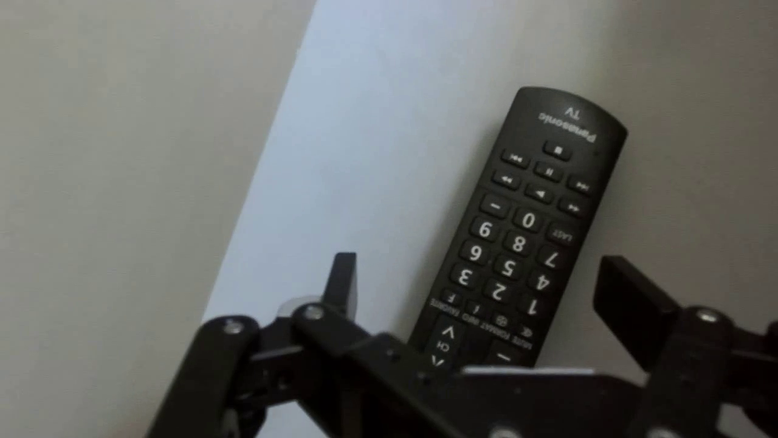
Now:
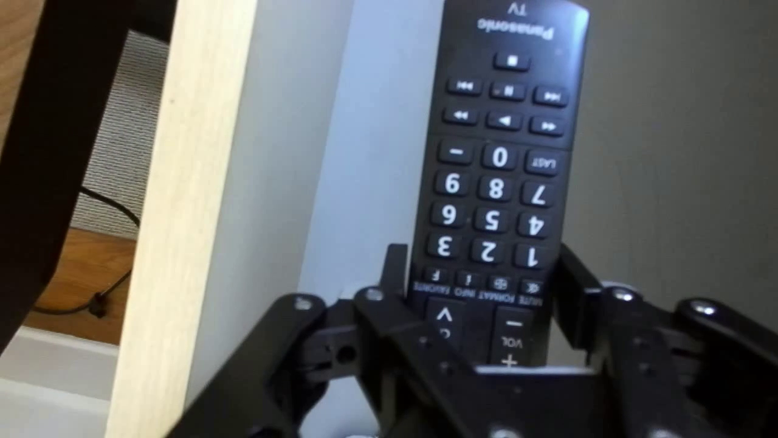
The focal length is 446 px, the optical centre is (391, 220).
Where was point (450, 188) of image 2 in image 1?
moved
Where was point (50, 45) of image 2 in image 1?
out of view
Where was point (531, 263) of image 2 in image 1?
moved
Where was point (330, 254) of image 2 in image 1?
hidden
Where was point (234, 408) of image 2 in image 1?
on the gripper
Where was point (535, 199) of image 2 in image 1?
moved
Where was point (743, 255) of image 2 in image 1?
out of view
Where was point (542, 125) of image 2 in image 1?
moved
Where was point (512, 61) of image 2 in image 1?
moved
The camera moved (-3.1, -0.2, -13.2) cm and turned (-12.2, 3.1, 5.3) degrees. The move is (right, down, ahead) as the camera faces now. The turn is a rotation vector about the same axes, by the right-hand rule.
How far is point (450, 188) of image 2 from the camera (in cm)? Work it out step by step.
Same point in image 1: it moved, so can't triangulate
Depth by eye: about 14.8 cm
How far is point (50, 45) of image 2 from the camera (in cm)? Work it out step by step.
Same point in image 1: out of view, so can't triangulate
Depth by eye: about 17.2 cm
